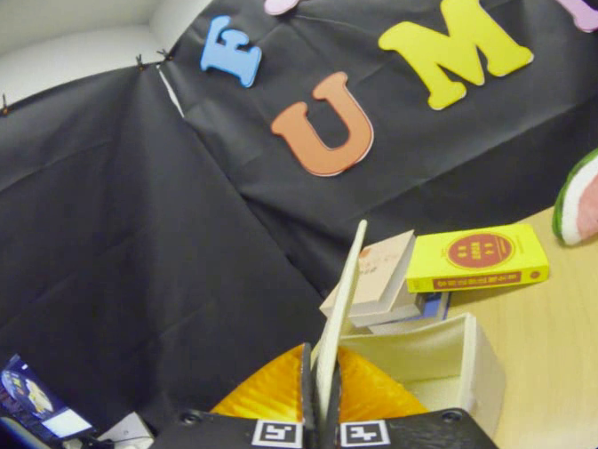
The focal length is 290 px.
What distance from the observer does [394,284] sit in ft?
1.730

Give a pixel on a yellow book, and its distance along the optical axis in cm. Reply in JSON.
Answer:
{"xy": [480, 257], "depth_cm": 45.7}

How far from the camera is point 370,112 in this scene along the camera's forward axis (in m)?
0.759

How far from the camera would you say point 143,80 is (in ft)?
3.114

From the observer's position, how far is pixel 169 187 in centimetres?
92.6

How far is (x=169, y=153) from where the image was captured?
953 millimetres

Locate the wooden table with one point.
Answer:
(578, 335)

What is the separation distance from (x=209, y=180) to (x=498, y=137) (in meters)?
0.964

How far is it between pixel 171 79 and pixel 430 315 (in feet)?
4.359

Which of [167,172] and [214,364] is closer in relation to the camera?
[214,364]

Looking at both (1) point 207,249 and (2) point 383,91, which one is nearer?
(2) point 383,91

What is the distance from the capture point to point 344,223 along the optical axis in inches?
37.73

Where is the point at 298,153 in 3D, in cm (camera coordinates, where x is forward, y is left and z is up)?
(93.6, 0.6, 27.3)

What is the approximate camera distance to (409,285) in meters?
0.503

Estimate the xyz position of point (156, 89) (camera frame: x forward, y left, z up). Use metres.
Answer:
(0.978, 0.627, 0.645)

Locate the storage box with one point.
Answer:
(462, 366)

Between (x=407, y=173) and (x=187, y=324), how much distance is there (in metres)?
0.878

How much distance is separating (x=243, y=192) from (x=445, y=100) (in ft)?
2.562

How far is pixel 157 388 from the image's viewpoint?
0.718 metres
